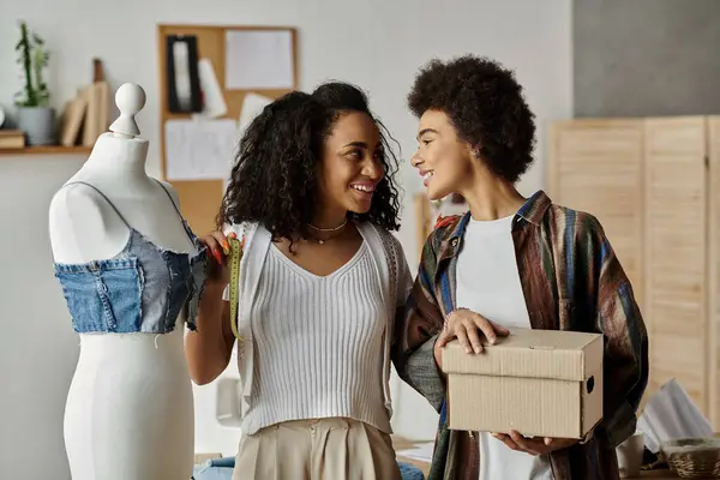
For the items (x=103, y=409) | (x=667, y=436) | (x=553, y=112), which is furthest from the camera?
(x=553, y=112)

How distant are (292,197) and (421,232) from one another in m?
3.49

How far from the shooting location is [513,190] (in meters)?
2.24

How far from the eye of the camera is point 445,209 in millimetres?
5410

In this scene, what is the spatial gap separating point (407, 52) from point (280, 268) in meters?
3.57

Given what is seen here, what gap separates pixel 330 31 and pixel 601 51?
1.49 m

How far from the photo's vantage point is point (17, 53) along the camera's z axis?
15.7 feet

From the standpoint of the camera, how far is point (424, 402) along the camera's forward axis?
14.8ft

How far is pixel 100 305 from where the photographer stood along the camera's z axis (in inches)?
70.2

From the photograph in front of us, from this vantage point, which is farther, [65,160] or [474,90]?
[65,160]

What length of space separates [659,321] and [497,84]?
3.43 metres

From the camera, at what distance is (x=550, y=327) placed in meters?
2.13

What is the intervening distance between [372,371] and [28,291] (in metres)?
3.03

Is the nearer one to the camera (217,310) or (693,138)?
(217,310)

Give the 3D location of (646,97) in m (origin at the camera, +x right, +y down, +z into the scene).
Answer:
(1.51, -0.75, 5.80)

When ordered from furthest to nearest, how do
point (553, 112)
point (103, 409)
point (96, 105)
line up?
point (553, 112) → point (96, 105) → point (103, 409)

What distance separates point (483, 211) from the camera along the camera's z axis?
2221 millimetres

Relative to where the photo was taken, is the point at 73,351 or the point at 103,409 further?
the point at 73,351

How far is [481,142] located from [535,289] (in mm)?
311

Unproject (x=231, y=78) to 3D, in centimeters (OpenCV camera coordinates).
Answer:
(-61, -77, 524)

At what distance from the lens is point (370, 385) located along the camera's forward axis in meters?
2.16

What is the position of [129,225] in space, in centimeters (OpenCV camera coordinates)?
(-38, -2, 182)

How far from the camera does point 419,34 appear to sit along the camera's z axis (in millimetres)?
5582
